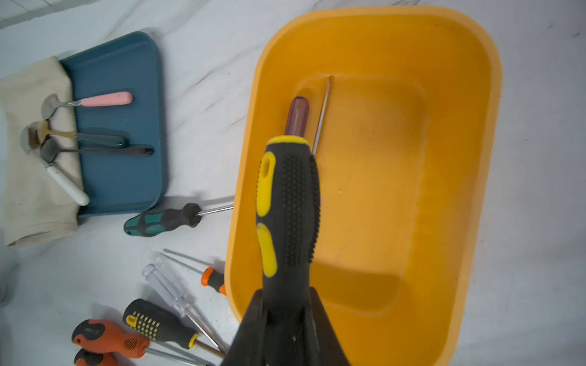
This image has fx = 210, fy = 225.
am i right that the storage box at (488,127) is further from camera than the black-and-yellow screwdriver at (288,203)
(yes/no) yes
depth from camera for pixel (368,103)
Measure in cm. about 20.0 cm
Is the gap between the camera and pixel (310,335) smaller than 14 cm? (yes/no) yes
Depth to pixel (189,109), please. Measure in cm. about 26.0 cm
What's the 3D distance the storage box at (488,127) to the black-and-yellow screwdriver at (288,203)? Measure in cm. about 14.3 cm
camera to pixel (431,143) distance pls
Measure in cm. about 18.2 cm
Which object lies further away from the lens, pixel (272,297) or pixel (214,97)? pixel (214,97)
